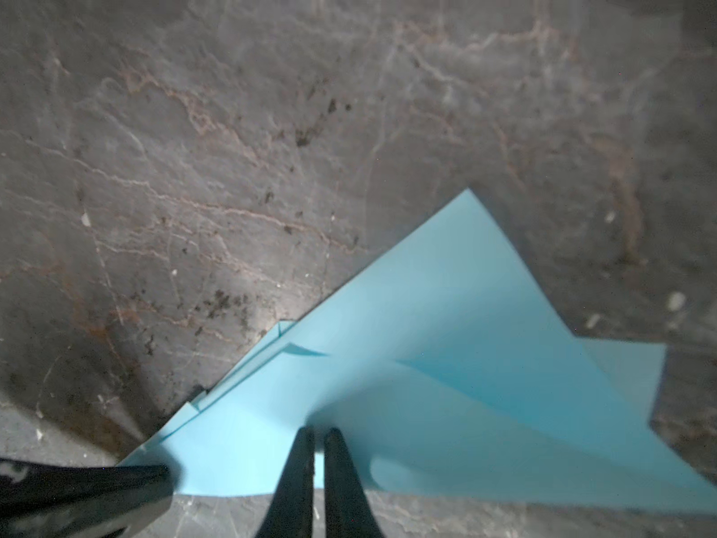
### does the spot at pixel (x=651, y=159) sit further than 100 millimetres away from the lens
No

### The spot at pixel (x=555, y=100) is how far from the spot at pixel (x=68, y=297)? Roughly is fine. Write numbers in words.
One hundred fifty-nine millimetres

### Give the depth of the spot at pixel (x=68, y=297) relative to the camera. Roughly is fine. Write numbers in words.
One hundred millimetres

